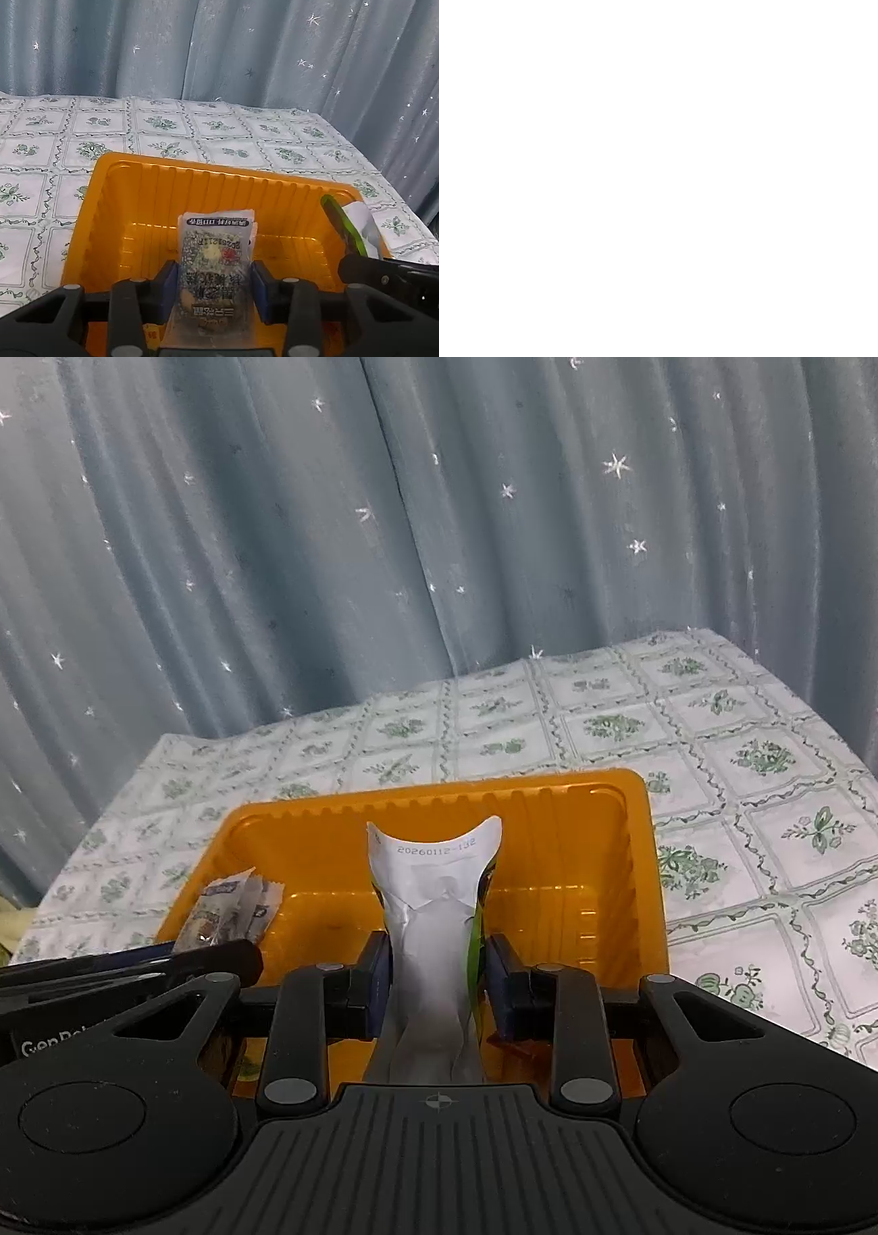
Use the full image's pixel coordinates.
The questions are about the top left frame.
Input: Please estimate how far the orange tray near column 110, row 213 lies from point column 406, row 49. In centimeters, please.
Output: 85 cm
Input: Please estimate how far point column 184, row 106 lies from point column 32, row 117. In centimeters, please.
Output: 28 cm
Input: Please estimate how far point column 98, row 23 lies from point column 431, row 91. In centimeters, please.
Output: 107 cm
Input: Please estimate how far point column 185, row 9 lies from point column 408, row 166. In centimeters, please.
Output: 106 cm
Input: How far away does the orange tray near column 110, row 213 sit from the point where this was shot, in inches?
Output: 10 in
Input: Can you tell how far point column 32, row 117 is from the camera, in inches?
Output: 16 in
